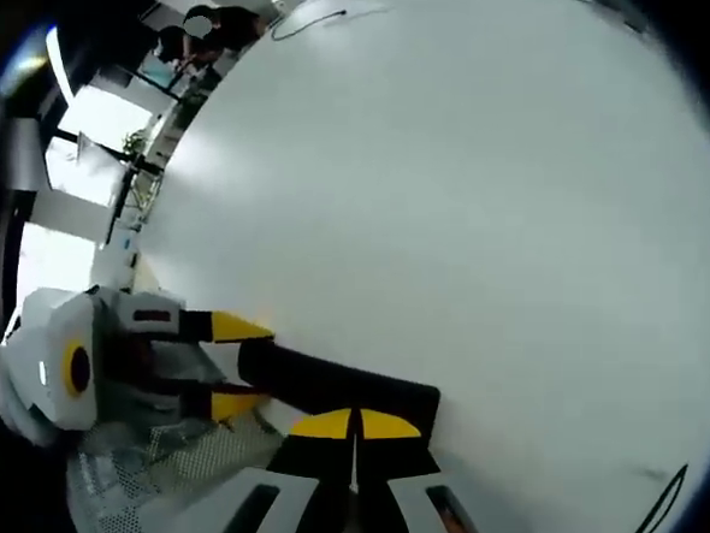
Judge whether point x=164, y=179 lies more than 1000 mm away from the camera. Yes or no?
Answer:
no
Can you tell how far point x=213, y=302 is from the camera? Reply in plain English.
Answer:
The estimated depth of point x=213, y=302 from the camera is 235 mm.
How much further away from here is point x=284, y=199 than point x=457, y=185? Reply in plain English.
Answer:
The depth of point x=284, y=199 minus the depth of point x=457, y=185 comes out to 73 mm.
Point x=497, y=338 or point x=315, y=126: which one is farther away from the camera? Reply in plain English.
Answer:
Comparing point x=497, y=338 with point x=315, y=126, the object at greater depth is point x=315, y=126.
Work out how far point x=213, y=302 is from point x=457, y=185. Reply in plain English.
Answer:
The actual distance between point x=213, y=302 and point x=457, y=185 is close to 245 mm.
